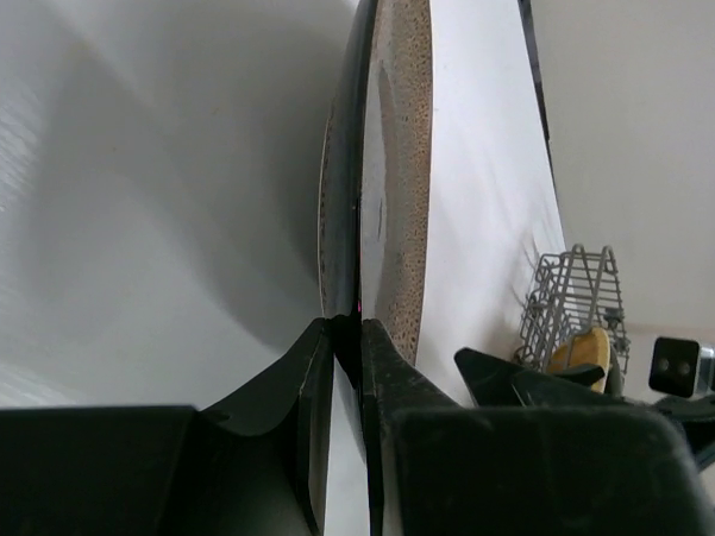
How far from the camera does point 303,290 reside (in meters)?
0.258

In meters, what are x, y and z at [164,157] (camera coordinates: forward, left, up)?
(0.186, 0.076, 0.044)

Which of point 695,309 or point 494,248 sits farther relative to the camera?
point 695,309

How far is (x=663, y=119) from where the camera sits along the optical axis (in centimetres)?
57.2

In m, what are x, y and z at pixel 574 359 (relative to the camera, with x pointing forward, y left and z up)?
(0.483, -0.229, -0.097)

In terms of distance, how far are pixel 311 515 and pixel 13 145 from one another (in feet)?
0.474

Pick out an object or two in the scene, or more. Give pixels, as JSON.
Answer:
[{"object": "plate", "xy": [392, 162]}]

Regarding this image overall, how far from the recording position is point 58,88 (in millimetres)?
154

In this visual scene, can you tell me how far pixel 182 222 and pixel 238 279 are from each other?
0.040m

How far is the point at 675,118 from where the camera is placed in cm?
56.4

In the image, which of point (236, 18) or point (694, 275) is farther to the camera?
point (694, 275)

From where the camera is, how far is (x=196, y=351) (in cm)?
20.6

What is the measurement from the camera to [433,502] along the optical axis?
30 mm

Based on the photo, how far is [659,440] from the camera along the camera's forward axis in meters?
0.033

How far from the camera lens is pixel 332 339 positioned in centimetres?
13.0

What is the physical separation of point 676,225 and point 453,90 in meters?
0.529

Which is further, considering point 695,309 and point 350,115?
point 695,309

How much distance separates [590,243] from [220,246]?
2.494ft
